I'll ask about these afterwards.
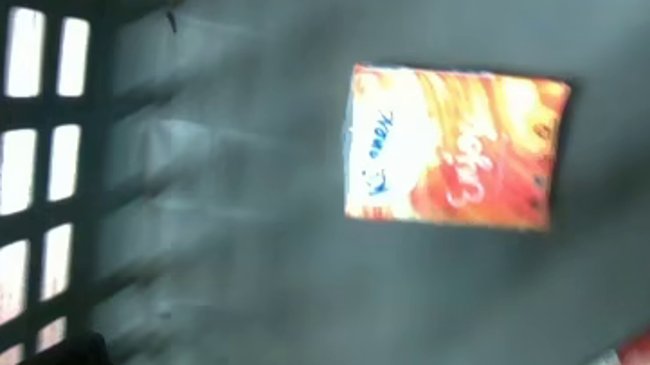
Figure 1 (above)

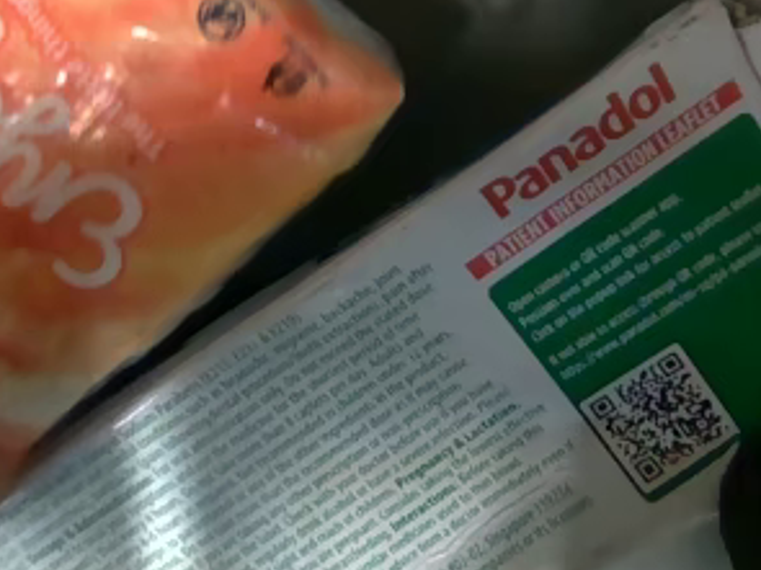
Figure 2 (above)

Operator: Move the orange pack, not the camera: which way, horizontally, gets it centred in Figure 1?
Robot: left
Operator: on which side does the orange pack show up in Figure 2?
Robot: left
